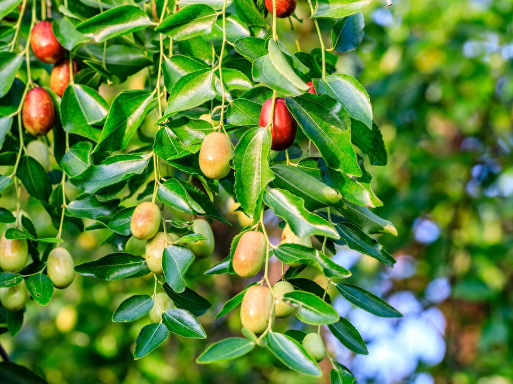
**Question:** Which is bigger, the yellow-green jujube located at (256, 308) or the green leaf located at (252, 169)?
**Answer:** the green leaf

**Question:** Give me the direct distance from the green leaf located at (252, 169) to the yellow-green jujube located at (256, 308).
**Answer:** 7.4 cm

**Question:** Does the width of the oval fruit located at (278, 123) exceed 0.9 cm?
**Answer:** yes

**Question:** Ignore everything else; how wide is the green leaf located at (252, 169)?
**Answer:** 1.9 cm

